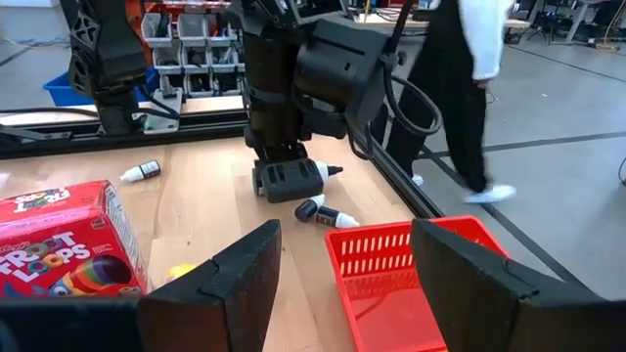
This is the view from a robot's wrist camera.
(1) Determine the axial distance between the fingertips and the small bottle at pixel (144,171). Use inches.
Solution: 11.5 in in the pointing direction.
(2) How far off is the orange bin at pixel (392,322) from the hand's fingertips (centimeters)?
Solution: Distance is 20.0 cm.
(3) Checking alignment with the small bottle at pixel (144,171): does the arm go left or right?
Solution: The answer is left.
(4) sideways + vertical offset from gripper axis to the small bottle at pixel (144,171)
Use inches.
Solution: Shift 9.2 in left and 3.2 in down.
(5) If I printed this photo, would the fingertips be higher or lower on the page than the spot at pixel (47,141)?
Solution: In the photo, the fingertips appear lower than the spot at pixel (47,141).
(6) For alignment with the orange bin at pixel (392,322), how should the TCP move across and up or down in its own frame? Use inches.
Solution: It's 2.2 in right and 6.1 in down in the gripper's frame.
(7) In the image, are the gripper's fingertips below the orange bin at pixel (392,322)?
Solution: No.
